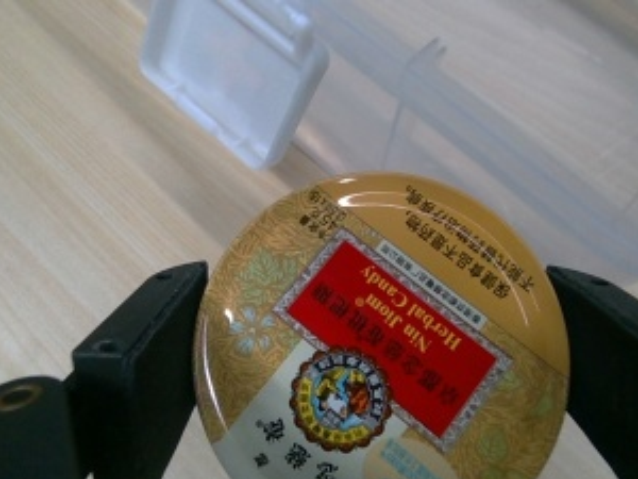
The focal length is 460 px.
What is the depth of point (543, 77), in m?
0.249
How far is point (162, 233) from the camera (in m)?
0.212
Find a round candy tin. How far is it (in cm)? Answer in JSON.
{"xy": [381, 345], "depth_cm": 7.9}
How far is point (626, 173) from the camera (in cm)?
23.4
